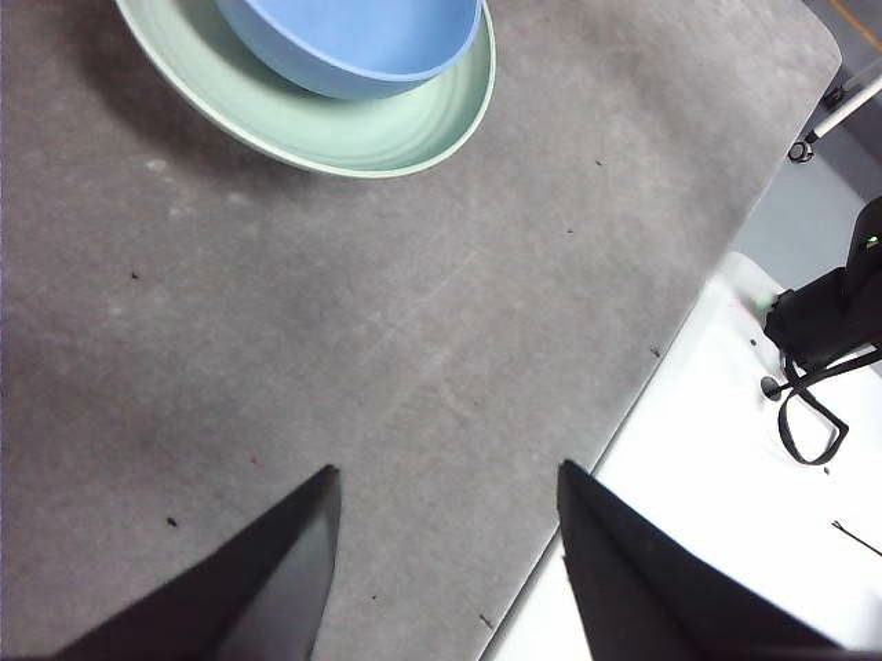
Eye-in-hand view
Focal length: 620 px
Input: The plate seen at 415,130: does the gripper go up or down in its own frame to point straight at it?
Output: Go up.
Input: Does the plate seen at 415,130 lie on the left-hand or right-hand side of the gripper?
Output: Confirmed: left.
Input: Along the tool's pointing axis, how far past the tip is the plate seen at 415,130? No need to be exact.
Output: Roughly 0.30 m.
